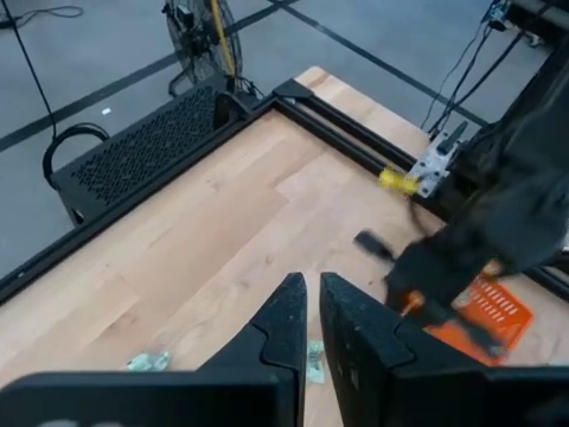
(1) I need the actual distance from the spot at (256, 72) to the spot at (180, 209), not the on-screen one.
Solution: The distance separating the spot at (256, 72) and the spot at (180, 209) is roughly 73.8 in.
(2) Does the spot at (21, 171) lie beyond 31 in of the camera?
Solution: Yes
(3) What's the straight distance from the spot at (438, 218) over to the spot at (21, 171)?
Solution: The vector from the spot at (438, 218) to the spot at (21, 171) has a length of 64.4 in.
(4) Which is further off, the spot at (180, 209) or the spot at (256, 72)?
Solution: In terms of distance to the camera, between the spot at (180, 209) and the spot at (256, 72) the larger belongs to the spot at (256, 72).
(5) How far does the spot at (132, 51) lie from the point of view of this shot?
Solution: The depth of the spot at (132, 51) is 84.1 in.
